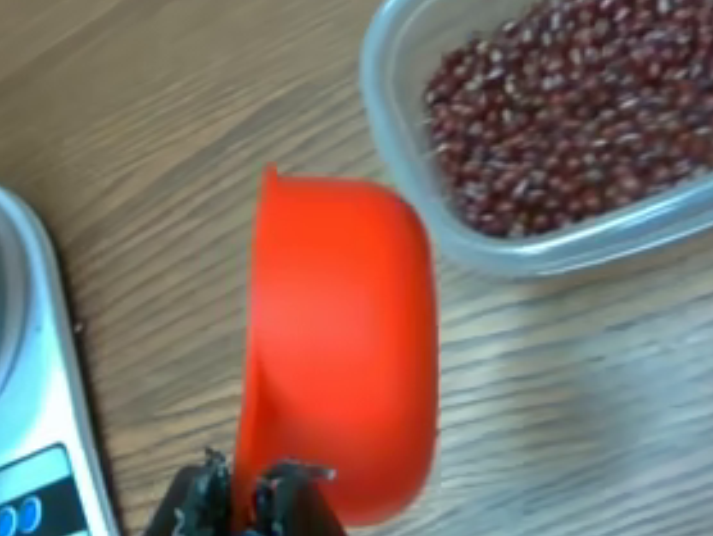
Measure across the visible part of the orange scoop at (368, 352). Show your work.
True size ≈ 2.9 cm
Edge pixels: (250, 342), (434, 358)
Size in the image = √((434 - 250)² + (358 - 342)²) = 185 px
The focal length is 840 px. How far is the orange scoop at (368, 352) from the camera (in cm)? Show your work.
Depth = focal length × true size / size in the image = 840 × 2.9 / 185 = 13.2 cm
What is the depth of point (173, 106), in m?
0.418
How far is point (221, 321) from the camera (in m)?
0.373
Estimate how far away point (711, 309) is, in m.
0.289
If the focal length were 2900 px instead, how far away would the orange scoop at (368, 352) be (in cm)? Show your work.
Depth = focal length × true size / size in the image = 2900 × 2.9 / 185 = 45.5 cm
